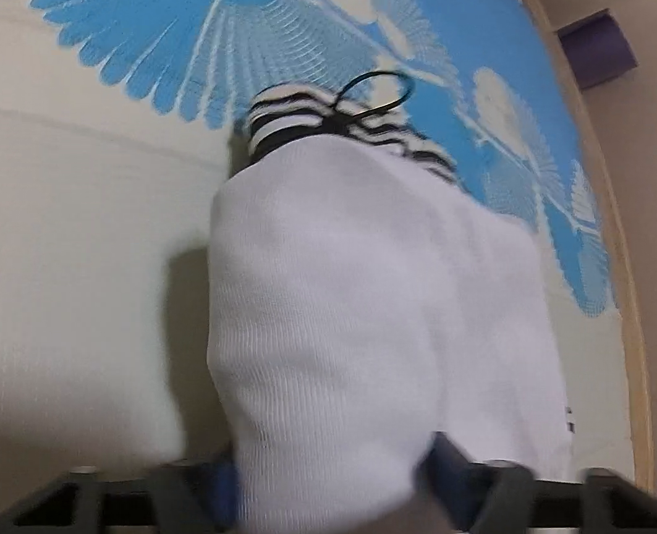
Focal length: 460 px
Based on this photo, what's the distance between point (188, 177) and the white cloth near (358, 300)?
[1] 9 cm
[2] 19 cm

[1]

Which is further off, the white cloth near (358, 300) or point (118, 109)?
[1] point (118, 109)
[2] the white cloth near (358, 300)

[1]

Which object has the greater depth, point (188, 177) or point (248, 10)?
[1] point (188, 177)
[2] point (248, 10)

[2]

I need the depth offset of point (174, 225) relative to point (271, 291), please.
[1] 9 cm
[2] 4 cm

[2]

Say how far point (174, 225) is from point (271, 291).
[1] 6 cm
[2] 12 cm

[1]

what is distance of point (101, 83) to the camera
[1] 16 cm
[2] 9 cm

[1]

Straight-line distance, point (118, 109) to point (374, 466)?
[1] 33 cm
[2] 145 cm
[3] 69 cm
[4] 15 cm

[4]

